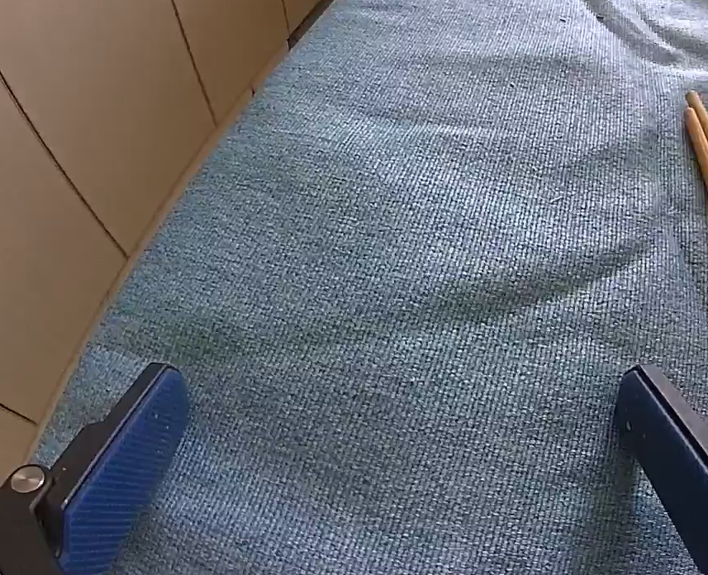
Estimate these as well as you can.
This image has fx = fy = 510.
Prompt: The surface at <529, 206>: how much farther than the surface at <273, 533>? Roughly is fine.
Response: ~35 millimeters

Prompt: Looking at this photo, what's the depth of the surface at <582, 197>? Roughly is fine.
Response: ~137 millimeters

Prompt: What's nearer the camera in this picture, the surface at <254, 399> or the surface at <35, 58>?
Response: the surface at <254, 399>

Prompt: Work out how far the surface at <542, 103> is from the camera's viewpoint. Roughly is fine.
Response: ~157 millimeters

